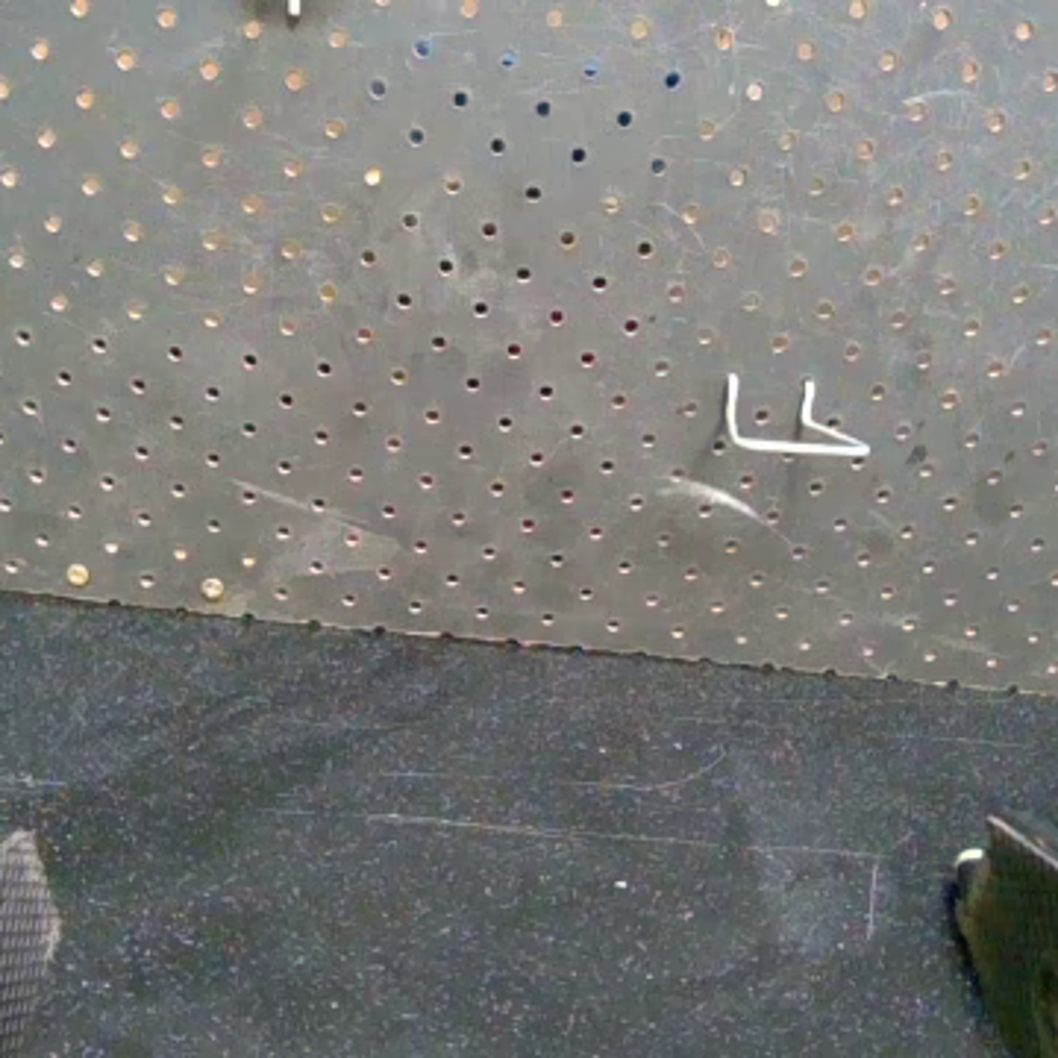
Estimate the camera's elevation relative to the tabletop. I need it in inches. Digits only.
9
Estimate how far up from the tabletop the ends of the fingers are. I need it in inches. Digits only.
6
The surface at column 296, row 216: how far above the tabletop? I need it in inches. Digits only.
6
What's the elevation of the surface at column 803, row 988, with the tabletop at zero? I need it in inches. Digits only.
0
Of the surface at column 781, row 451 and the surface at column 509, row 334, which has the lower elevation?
surface at column 781, row 451
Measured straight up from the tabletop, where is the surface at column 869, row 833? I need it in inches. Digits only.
0
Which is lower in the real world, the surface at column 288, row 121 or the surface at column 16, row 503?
surface at column 16, row 503
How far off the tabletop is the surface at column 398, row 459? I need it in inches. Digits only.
3
